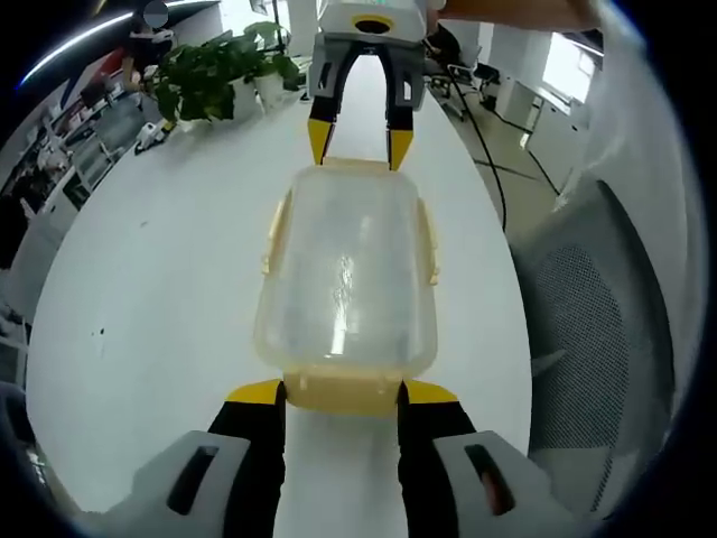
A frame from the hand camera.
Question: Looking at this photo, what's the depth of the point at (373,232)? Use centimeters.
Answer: 22.6 cm.

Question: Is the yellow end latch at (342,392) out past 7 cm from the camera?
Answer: Yep.

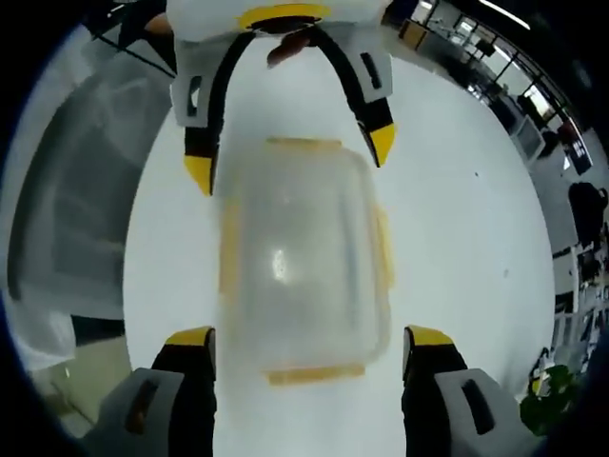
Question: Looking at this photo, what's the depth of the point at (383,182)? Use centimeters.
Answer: 24.0 cm.

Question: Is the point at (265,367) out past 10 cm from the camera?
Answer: Yep.

